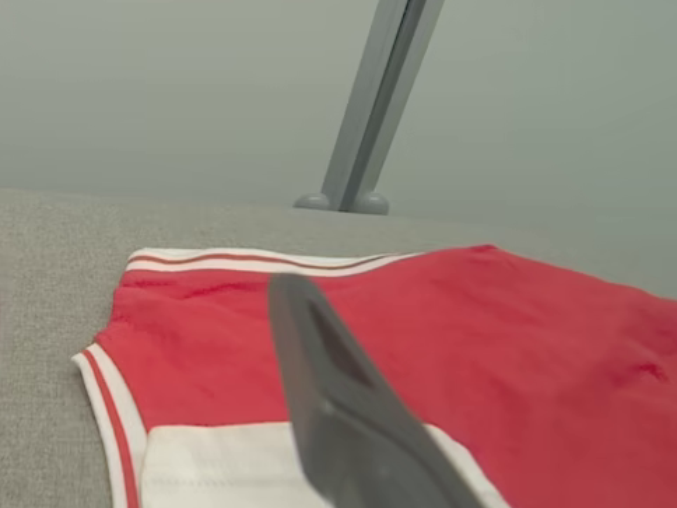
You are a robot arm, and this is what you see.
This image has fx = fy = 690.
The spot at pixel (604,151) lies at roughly 86.7 cm from the camera.
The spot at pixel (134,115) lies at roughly 65.4 cm from the camera.
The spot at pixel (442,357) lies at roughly 29.1 cm from the camera.
